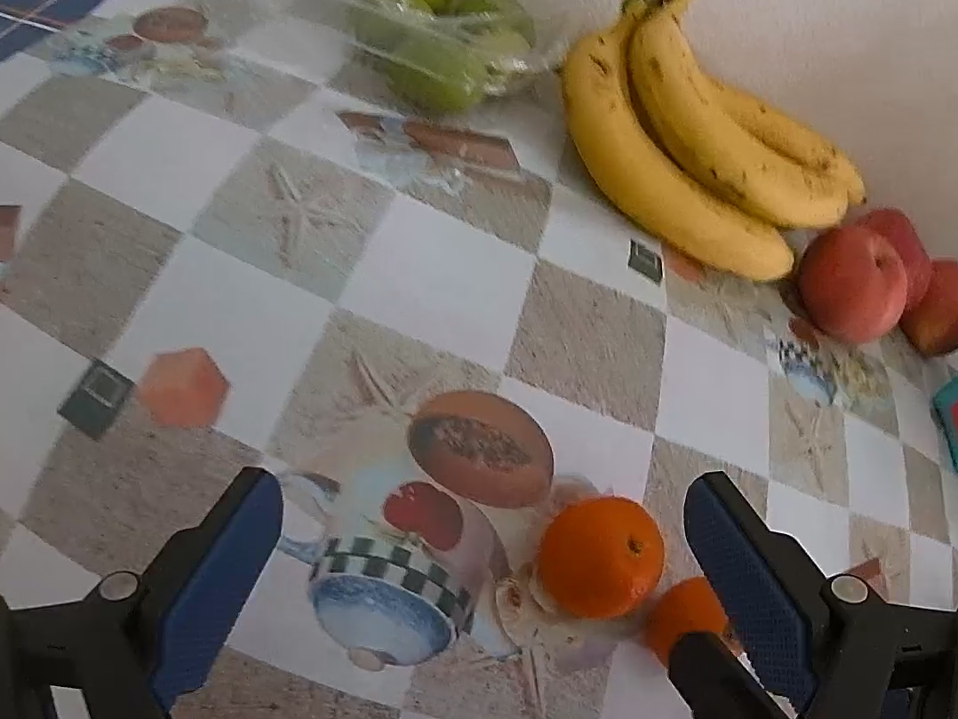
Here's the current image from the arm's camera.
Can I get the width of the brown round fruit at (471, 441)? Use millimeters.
about 53 mm
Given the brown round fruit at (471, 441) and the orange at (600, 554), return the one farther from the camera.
the brown round fruit
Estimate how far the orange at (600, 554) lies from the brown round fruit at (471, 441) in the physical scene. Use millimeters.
about 61 mm
